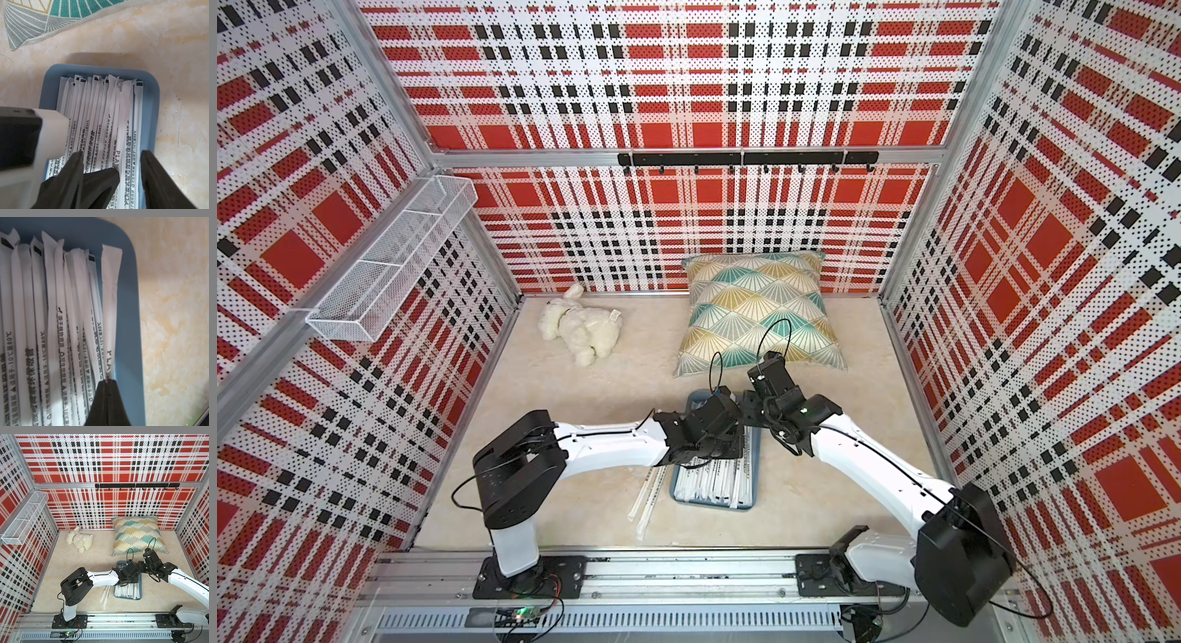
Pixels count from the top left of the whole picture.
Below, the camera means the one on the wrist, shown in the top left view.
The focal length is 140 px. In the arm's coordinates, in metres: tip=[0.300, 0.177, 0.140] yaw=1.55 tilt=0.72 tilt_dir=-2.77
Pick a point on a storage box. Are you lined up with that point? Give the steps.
Storage box: at (151, 112)
Going straight down, the gripper lands at: (136, 136)
Gap right in the picture ≈ 0.024 m
Gap up in the picture ≈ 0.034 m
Picture right, in the arm's axes = (cos(yaw), sin(yaw)) = (cos(1.55), sin(1.55)) = (0.021, 1.000)
Picture up, in the arm's axes = (-sin(yaw), cos(yaw)) = (-1.000, 0.021)
Move = gap right * picture right + gap up * picture up = 0.024 * (0.021, 1.000) + 0.034 * (-1.000, 0.021) = (-0.033, 0.025) m
Target = tip + move = (0.300, 0.177) + (-0.033, 0.025) = (0.267, 0.202) m
Distance to move = sqrt((-0.033)^2 + 0.025^2) = 0.041 m
Lined up (within 0.02 m)? 0.041 >= 0.02, so no
